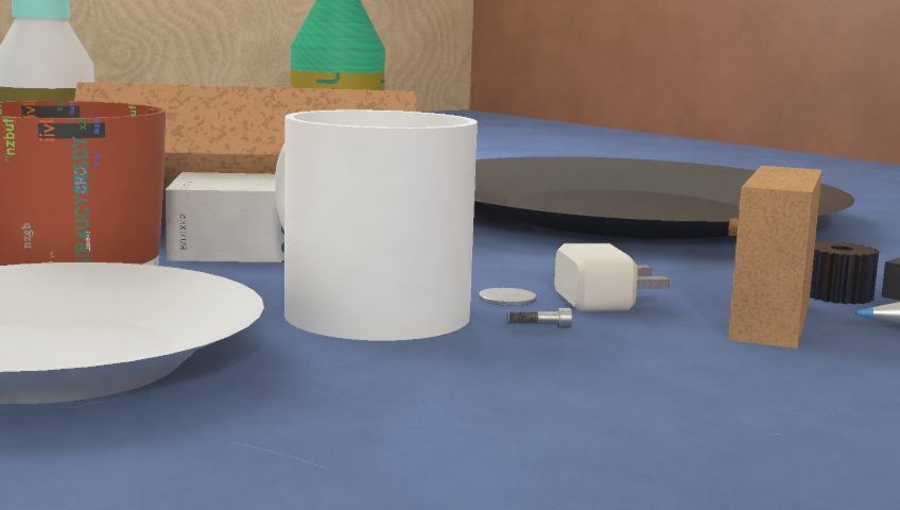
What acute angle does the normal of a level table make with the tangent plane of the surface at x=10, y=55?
about 30°
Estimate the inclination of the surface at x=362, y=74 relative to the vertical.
about 1°
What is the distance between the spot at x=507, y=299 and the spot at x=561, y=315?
about 43 millimetres
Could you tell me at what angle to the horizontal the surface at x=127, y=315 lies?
about 30°
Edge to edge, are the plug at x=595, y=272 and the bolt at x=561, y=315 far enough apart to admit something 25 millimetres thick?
no
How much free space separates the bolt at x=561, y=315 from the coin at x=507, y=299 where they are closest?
about 31 millimetres
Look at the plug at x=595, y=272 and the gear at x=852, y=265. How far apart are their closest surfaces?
about 74 millimetres
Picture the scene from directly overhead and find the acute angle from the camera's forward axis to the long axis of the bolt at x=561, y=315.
about 83°
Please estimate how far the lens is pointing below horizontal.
about 12°
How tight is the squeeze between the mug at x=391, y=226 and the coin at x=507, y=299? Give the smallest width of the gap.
about 14 millimetres
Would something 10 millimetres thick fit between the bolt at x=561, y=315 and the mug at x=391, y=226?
yes
